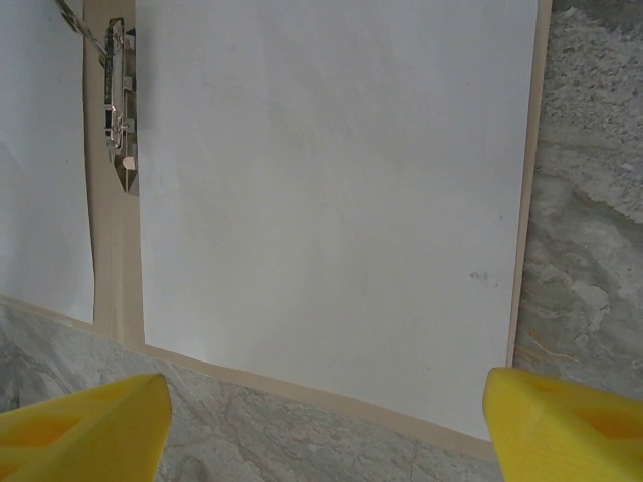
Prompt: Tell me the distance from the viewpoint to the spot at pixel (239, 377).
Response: 0.227 m.

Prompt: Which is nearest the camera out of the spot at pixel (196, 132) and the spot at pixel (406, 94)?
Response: The spot at pixel (406, 94).

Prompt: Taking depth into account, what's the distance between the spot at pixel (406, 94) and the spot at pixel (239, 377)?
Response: 0.175 m.

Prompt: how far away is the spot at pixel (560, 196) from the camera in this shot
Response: 0.144 m.

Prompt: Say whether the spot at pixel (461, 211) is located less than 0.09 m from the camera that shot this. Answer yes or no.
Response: No.

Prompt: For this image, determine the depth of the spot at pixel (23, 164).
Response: 0.314 m.

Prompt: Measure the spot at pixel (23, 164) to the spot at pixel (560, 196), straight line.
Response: 0.374 m.

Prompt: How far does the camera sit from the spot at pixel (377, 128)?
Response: 0.173 m.

